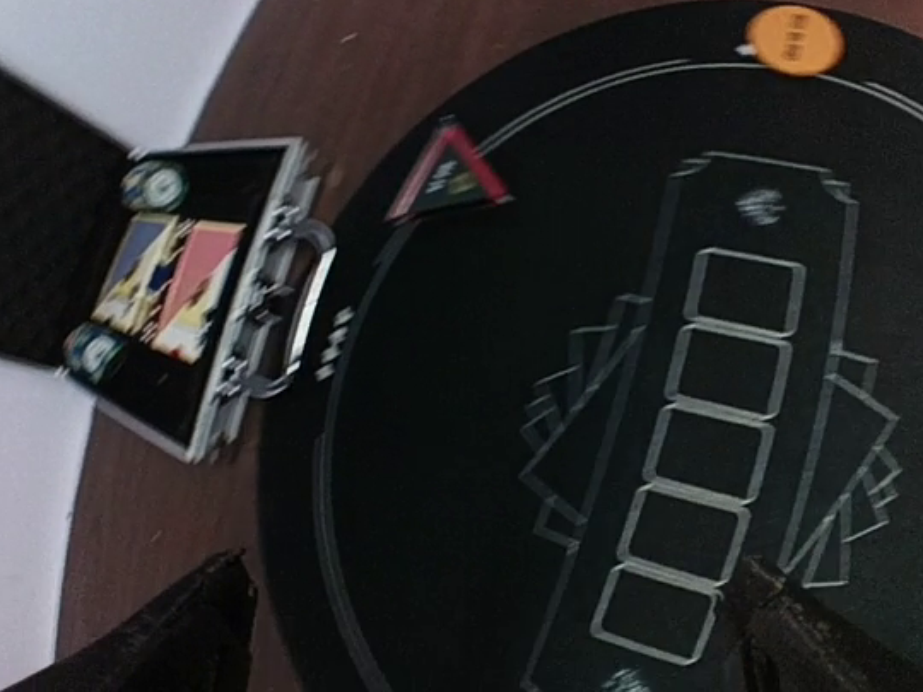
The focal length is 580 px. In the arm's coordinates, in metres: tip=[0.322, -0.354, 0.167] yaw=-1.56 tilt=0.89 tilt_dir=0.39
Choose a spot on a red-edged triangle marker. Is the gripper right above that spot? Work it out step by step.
Red-edged triangle marker: at (450, 176)
Going straight down, the gripper lands at: (635, 548)
Gap right in the picture ~ -0.083 m
Gap up in the picture ~ 0.191 m
Picture right, in the arm's axes = (cos(yaw), sin(yaw)) = (cos(-1.56), sin(-1.56)) = (0.011, -1.000)
Picture up, in the arm's axes = (-sin(yaw), cos(yaw)) = (1.000, 0.011)
Move = gap right * picture right + gap up * picture up = -0.083 * (0.011, -1.000) + 0.191 * (1.000, 0.011) = (0.190, 0.085) m
New position = tip + move = (0.322, -0.354) + (0.190, 0.085) = (0.512, -0.269) m
Distance to move = sqrt(0.190**2 + 0.085**2) = 0.208 m
Lined up (within 0.02 m)? 0.208 >= 0.02, so no
